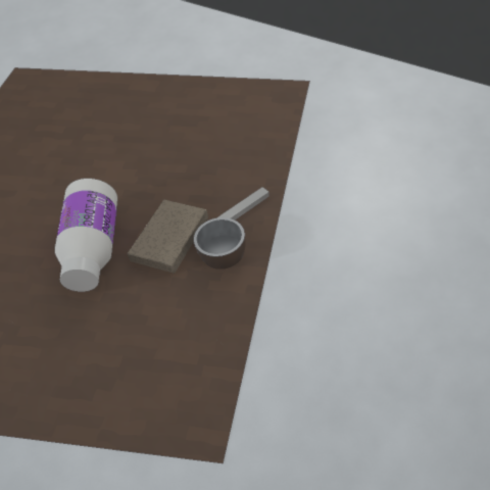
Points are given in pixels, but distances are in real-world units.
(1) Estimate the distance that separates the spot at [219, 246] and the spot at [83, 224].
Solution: ~4.6 inches.
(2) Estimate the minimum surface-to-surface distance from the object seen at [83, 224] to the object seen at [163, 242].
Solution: ~0.5 inches.
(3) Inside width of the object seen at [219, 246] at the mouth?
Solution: ~1.5 inches.
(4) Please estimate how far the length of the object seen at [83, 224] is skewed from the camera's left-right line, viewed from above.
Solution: ~87°.
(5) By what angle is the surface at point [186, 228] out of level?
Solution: ~1°.
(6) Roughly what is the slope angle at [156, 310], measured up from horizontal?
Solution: ~0°.
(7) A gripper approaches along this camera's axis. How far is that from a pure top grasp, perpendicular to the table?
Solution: ~41°.
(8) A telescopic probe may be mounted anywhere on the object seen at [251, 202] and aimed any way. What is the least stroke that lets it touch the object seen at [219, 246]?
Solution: ~0.2 inches.
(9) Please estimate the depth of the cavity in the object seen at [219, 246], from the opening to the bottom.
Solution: ~0.8 inches.
